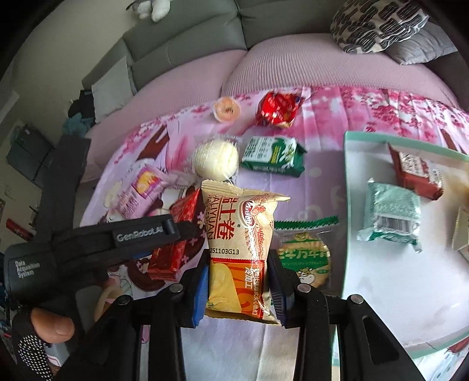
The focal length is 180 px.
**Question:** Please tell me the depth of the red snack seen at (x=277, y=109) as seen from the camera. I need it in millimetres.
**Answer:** Close to 213 millimetres.

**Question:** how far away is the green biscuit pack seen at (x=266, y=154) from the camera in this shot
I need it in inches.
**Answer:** 7.8 inches or so.

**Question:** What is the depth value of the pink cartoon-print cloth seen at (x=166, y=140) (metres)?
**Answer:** 0.326 metres, roughly.

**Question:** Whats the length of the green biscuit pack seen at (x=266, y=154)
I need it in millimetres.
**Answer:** About 71 millimetres, I think.

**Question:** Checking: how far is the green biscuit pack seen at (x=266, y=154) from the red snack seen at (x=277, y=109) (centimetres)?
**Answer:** ~7.6 centimetres

